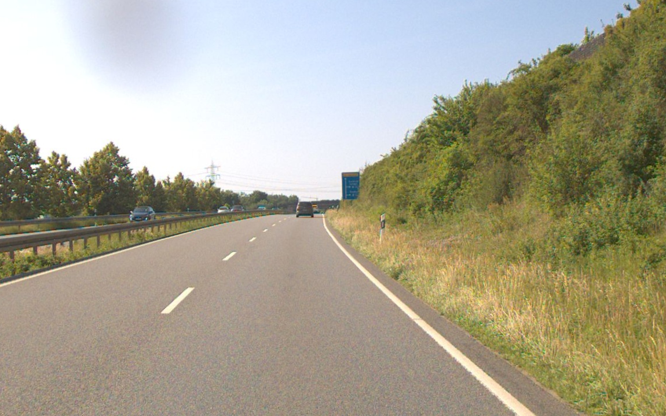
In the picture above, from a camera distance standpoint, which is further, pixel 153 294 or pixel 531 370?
pixel 153 294

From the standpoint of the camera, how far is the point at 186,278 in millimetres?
19303

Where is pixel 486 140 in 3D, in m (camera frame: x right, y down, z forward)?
(5.62, -2.37, 34.45)

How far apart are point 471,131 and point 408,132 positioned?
21598mm

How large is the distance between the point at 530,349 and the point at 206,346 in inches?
135

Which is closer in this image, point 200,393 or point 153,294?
point 200,393

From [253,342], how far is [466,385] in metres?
3.09

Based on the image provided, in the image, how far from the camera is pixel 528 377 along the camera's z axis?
8602mm

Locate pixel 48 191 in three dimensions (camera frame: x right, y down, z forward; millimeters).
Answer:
(-21045, -1200, 68604)

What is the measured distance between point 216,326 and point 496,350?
3.63m

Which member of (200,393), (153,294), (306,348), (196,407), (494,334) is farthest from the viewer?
(153,294)

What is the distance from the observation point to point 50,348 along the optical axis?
391 inches

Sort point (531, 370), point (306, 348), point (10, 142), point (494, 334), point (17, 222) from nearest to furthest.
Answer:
point (531, 370) < point (306, 348) < point (494, 334) < point (17, 222) < point (10, 142)

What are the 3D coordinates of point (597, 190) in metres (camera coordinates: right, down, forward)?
(5.51, -0.34, 19.69)

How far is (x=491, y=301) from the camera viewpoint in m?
12.0

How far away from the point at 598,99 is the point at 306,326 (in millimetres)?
17095

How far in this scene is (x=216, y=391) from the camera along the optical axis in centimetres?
770

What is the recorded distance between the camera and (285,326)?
12.0m

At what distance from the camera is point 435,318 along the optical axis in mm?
12911

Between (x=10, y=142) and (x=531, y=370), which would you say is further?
(x=10, y=142)

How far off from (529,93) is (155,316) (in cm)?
2276

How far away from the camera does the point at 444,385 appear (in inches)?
321

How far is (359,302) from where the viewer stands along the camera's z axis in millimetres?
14909
